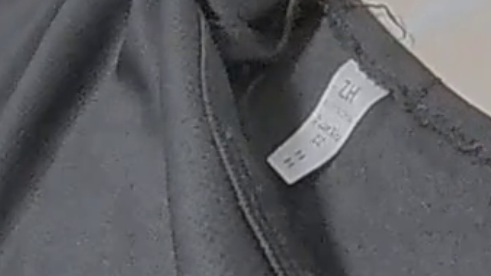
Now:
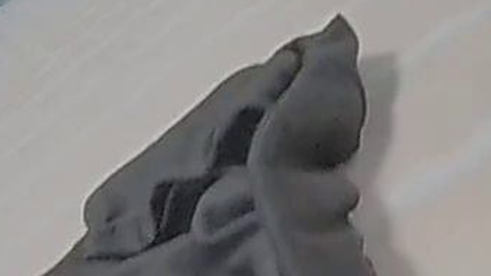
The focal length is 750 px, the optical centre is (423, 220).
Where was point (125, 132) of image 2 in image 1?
out of view
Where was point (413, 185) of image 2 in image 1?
out of view
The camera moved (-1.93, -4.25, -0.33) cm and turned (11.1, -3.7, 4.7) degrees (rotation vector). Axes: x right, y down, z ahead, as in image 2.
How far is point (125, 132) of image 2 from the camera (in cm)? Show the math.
In image 1: out of view, so can't triangulate
Estimated depth ~ 43.1 cm
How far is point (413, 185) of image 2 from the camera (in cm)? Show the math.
In image 1: out of view, so can't triangulate
Estimated depth ~ 25.1 cm
